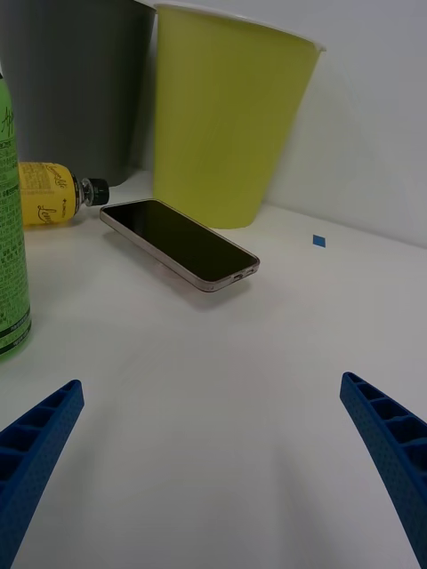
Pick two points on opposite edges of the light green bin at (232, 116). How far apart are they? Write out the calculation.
True size ≈ 17.2 cm
Edges: (155, 101), (285, 142)
Apparent size = √((285 - 155)² + (142 - 101)²) = 136 px
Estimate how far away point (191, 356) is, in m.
0.264
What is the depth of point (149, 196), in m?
0.520
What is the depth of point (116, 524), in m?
0.162
